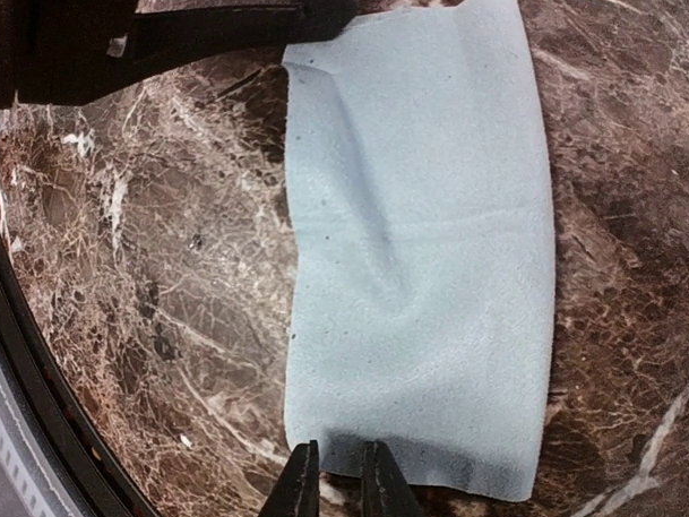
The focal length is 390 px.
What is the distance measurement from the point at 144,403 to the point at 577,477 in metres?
0.14

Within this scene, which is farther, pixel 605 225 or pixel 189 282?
pixel 189 282

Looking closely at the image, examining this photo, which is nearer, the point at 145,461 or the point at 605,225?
the point at 605,225

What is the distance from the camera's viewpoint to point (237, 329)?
0.11 metres

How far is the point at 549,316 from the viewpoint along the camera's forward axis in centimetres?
8.2

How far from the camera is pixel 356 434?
94mm

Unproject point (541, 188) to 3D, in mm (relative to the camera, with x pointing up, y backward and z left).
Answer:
(17, -84, -47)

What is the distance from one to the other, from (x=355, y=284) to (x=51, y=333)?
0.482 feet

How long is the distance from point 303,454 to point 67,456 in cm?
14.5

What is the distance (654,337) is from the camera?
2.98 inches

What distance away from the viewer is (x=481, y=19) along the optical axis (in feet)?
0.29

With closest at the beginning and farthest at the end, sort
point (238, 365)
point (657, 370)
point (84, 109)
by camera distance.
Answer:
point (657, 370) < point (238, 365) < point (84, 109)

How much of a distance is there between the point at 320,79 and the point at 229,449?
116 mm

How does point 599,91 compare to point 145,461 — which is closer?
point 599,91

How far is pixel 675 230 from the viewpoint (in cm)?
7.5

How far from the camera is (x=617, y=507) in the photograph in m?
0.07

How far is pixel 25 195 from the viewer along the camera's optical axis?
6.09 inches

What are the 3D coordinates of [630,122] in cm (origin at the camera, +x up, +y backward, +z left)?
(3.6, -8.0, -7.6)

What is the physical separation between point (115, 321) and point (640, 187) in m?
0.17

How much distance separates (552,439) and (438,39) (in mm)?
111

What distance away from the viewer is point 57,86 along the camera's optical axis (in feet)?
0.21

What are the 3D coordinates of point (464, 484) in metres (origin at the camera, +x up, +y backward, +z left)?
(-0.058, -0.086, -0.031)

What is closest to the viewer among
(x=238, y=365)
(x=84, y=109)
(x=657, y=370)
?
(x=657, y=370)
